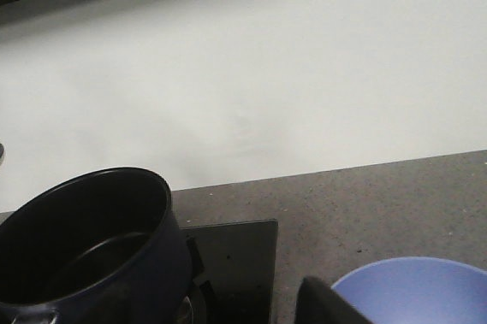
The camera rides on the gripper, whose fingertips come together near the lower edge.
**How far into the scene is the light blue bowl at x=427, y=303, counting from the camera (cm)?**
33.1 centimeters.

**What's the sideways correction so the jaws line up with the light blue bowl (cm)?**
16.7 centimeters to the right.

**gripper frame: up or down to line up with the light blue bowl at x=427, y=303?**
Down.

